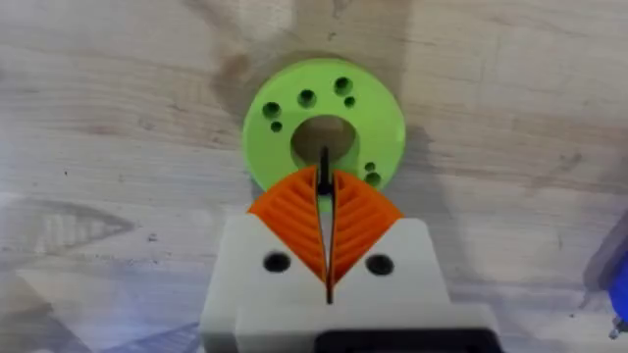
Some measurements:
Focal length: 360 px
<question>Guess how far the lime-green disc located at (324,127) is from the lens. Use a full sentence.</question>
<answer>Relative to the camera, the lime-green disc located at (324,127) sits at a depth of 20.9 cm.</answer>
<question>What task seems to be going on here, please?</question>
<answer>Gripping or positioning a part</answer>
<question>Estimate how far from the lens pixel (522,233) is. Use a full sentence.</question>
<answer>The estimated depth of pixel (522,233) from the camera is 25.4 cm.</answer>
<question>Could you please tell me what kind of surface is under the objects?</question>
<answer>It is a pale surface with a wood-grain look.</answer>
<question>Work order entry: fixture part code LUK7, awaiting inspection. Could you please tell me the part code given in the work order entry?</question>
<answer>The part code given is LUK7.</answer>
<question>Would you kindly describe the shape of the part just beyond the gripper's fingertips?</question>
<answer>Round, with a hole in the middle</answer>
